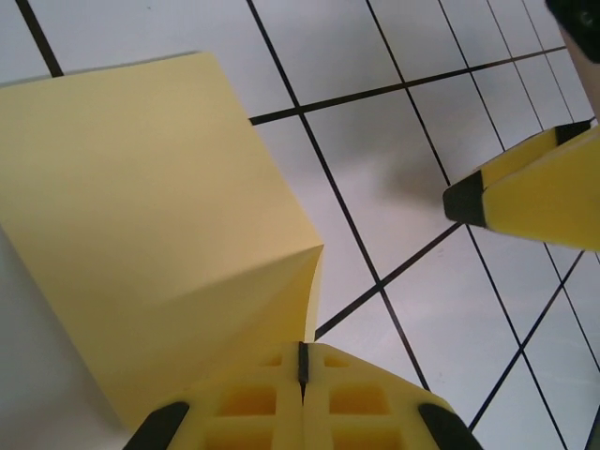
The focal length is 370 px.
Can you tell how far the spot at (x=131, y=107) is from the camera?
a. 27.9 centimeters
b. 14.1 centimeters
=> b
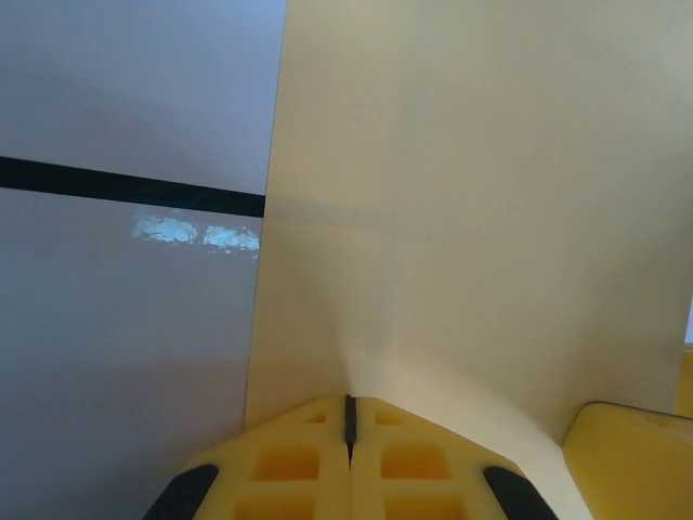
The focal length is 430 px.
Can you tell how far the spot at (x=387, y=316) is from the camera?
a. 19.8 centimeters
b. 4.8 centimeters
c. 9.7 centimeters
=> c
